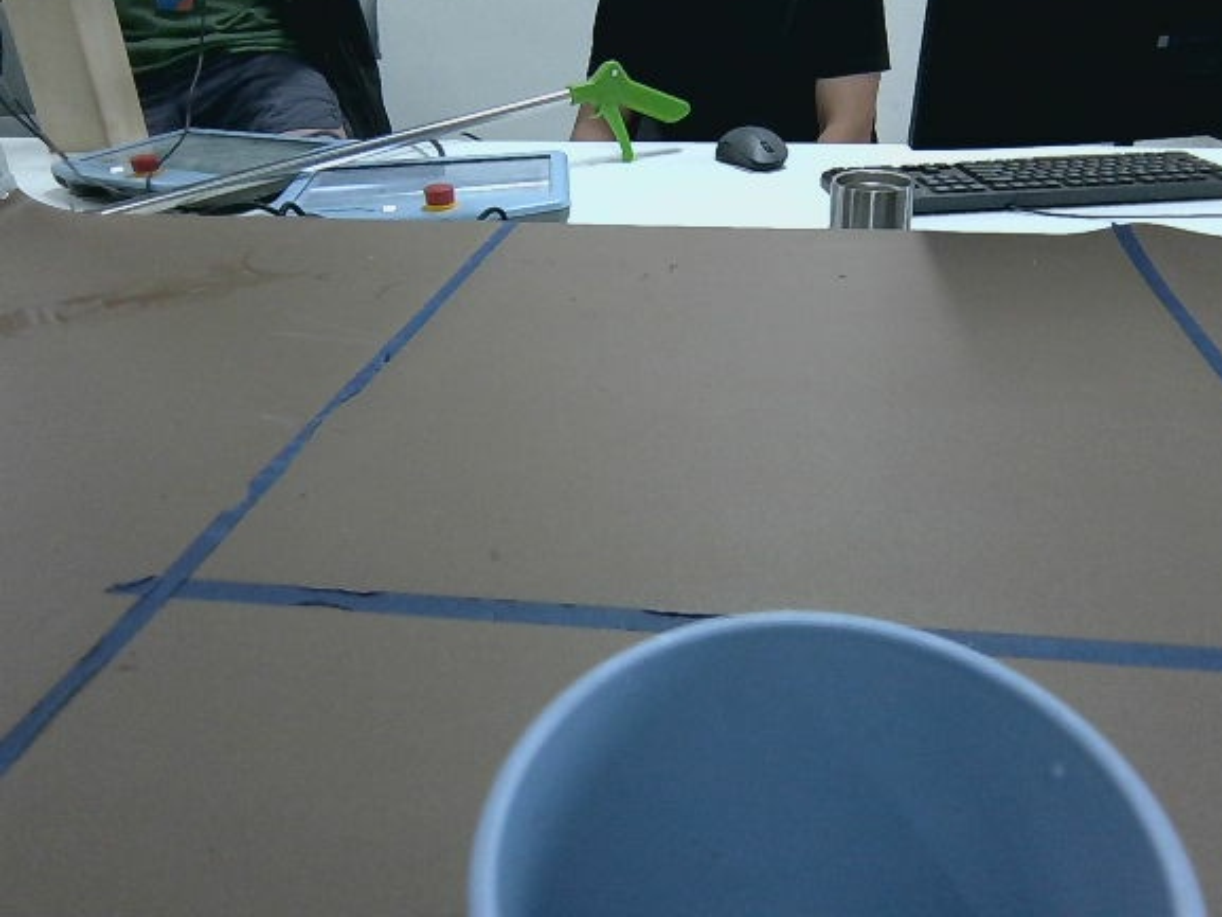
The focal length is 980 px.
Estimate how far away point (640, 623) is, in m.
0.301
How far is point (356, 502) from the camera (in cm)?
36.4
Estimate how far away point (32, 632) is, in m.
0.302
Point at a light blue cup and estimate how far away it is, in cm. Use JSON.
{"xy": [788, 763], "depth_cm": 15.0}
